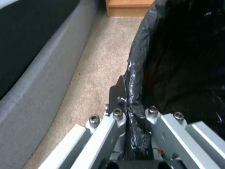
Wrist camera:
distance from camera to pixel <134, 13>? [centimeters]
75.1 cm
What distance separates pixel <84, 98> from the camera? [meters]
0.488 m
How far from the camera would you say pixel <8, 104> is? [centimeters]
30.3 cm
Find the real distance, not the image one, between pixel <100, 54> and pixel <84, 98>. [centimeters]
21.7 cm
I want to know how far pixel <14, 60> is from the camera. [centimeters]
31.8 cm
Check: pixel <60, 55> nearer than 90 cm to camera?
yes
